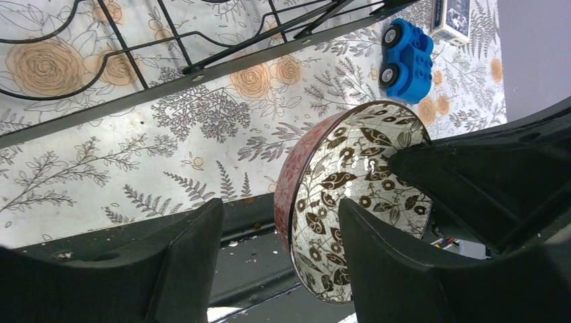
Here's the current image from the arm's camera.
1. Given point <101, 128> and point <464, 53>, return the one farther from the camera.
point <464, 53>
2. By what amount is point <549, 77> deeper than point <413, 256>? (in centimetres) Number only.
43.0
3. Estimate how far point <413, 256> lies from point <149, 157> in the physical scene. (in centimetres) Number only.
20.4
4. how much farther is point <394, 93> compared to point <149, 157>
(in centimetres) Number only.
11.6
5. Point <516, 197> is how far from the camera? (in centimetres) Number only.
15.3
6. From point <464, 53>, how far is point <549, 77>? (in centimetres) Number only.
19.5
